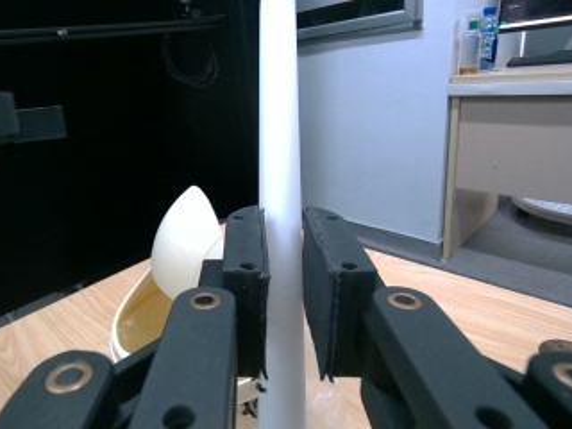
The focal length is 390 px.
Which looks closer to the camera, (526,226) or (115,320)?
(115,320)

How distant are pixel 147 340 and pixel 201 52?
1.494 meters

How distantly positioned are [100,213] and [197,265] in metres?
1.301

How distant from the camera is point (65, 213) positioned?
126.3cm

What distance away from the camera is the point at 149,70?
4.629 feet

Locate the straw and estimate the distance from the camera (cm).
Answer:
[279,134], 9.9 cm

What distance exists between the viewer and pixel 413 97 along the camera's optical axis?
4.945 ft

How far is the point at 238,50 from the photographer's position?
1.676 meters

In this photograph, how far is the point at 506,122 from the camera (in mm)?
1349

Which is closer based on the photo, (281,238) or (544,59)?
(281,238)

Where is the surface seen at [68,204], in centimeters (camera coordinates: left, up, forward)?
(74.7, 3.4, 126.5)

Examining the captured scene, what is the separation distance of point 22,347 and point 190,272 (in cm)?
40.9

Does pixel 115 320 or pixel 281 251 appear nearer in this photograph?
pixel 281 251

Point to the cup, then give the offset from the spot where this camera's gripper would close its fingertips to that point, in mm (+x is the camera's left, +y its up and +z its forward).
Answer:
[177, 260], offset (60, -18, 105)

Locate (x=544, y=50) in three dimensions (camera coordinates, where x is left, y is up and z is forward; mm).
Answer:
(-1130, 720, 1816)

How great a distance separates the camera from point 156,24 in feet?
4.547

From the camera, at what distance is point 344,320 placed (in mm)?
76

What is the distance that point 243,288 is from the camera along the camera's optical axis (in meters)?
0.072

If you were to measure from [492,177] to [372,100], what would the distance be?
0.536 m
